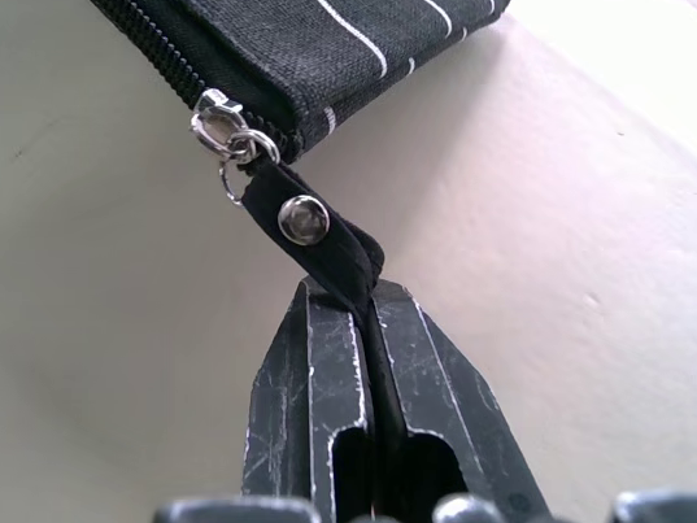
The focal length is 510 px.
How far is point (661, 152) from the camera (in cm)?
15.6
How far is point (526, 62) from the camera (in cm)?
16.7
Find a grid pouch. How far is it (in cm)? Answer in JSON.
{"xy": [296, 16], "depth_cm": 10.1}
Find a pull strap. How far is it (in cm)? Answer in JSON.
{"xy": [345, 261], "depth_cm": 7.8}
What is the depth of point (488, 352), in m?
0.123
